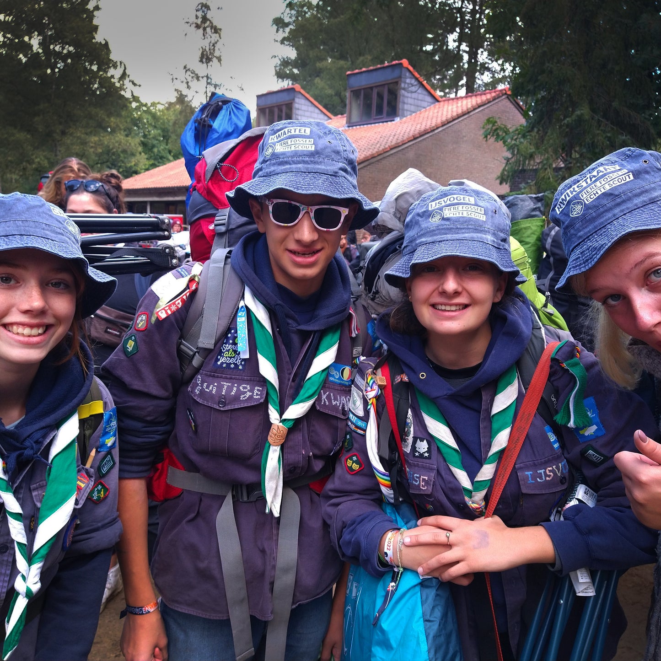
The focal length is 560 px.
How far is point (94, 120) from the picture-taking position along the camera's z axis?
21.0 m

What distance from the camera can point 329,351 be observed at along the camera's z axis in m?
2.07

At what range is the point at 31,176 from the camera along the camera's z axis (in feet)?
66.9

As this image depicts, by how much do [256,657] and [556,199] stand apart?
6.95 feet

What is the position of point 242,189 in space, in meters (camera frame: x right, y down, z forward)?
(-0.32, -0.51, 2.04)

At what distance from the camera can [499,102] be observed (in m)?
22.4

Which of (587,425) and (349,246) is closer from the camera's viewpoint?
(587,425)

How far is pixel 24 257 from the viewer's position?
5.55ft

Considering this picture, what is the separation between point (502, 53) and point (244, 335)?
34.1 feet

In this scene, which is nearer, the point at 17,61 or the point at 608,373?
the point at 608,373

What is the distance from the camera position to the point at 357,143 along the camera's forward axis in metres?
21.5

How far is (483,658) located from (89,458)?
1487 millimetres

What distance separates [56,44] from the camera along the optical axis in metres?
20.0

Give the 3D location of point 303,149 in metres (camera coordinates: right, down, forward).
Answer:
(-0.10, -0.65, 2.03)

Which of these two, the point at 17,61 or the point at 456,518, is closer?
the point at 456,518

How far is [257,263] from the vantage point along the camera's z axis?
216cm

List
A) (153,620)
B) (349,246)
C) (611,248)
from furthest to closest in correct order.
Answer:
(349,246), (153,620), (611,248)

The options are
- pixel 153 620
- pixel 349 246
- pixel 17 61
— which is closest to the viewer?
pixel 153 620

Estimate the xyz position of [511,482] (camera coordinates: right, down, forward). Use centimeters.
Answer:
(59, 50, 184)

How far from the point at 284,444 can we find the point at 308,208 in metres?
0.84

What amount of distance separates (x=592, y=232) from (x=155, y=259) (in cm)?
165

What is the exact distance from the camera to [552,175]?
10172 mm

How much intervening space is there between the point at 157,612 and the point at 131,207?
89.2 feet
